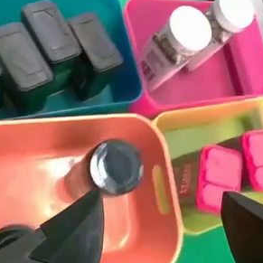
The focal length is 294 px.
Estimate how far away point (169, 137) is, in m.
0.38
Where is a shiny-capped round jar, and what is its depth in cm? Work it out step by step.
Position in the image: (117, 165)
Opposite edges: (102, 142), (104, 195)
Size in pixels = √((104 - 102)² + (195 - 142)²) = 53 px
True size ≈ 4.0 cm
Depth = focal length · true size / size in pixels = 294 · 4.0 / 53 = 22.2 cm
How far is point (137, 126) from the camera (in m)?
0.28
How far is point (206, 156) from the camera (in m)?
0.29
